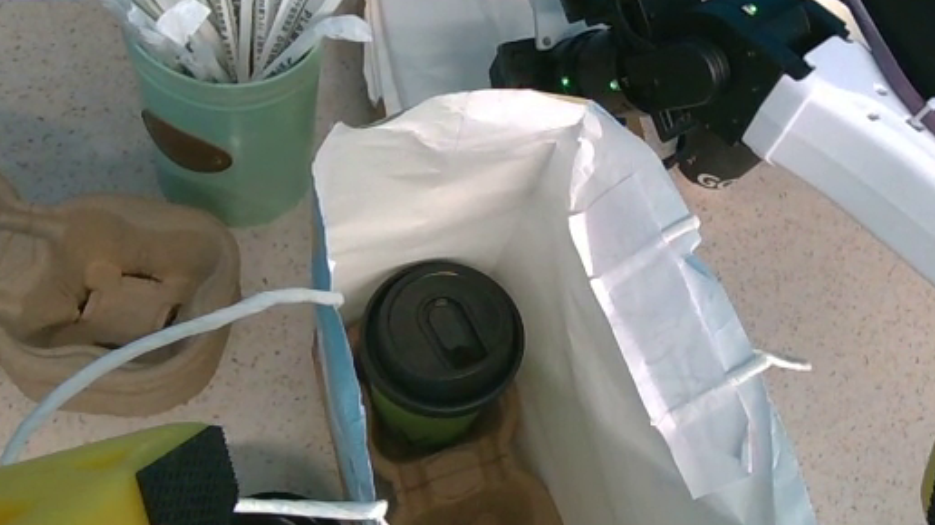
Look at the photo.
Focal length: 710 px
From the hand's current position, the bag located at x=709, y=368 is to the right.
The bag located at x=709, y=368 lies at roughly 11 inches from the camera.
